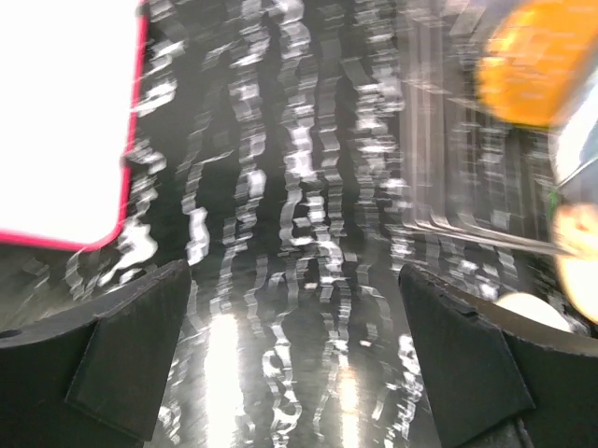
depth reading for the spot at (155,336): 11.4 cm
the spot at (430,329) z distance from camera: 11.9 cm
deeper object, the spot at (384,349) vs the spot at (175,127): The spot at (384,349)
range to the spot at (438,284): 12.0 cm
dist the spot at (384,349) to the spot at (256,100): 30.8 cm
